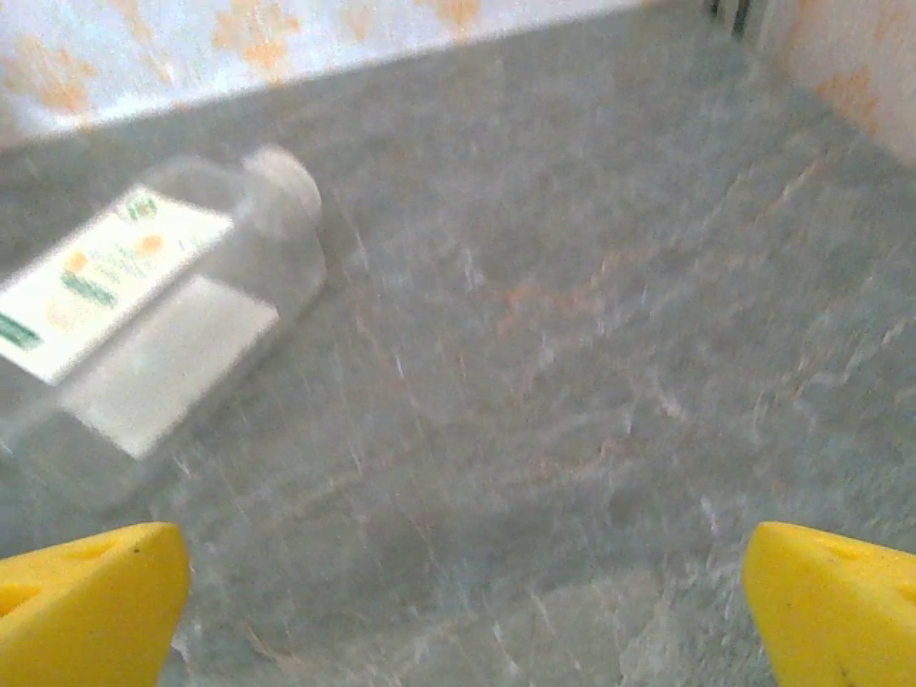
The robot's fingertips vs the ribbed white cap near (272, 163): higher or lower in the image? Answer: lower
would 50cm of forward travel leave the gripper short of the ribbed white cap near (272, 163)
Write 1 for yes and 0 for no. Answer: 0
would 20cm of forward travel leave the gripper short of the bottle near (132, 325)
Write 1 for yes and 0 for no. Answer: 0
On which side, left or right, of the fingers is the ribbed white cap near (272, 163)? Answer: left
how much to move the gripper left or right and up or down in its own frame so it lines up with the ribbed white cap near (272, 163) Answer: left by 8.9cm; up by 3.2cm
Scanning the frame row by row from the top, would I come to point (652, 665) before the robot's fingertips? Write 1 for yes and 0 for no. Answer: 0
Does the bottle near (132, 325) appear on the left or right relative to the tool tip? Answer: left
